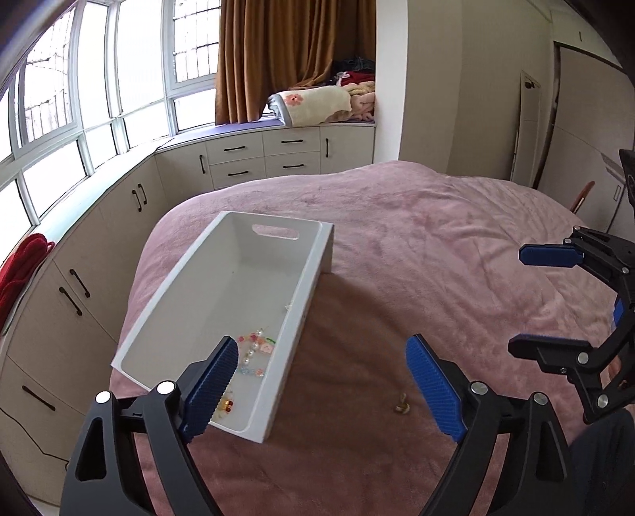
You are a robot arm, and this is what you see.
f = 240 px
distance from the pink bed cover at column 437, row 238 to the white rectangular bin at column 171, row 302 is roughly 18.8 inches
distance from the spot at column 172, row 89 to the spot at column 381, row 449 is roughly 92.6 inches
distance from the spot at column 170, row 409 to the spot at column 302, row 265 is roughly 13.8 inches
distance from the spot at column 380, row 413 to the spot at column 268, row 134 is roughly 58.7 inches
